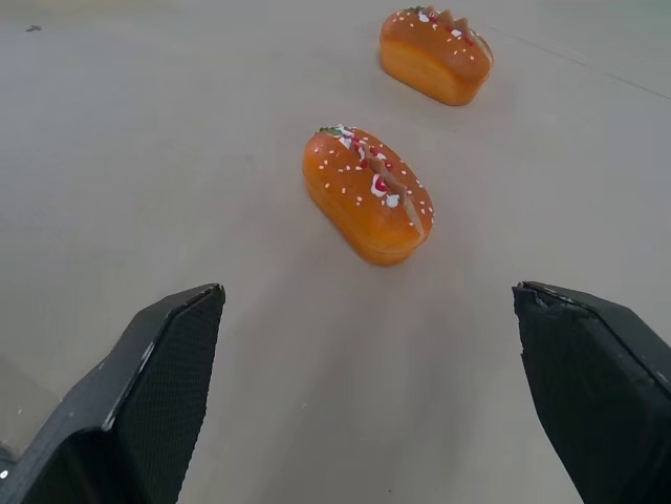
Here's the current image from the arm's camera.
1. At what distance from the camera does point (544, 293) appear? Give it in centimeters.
8.7 centimeters.
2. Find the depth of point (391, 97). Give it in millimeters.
265 millimeters from the camera.
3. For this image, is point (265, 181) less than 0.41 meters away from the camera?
Yes
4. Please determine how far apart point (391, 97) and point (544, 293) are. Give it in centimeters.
20.8 centimeters or so.
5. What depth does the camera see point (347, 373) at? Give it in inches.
Looks like 6.2 inches.
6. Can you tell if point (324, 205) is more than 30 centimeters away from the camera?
No
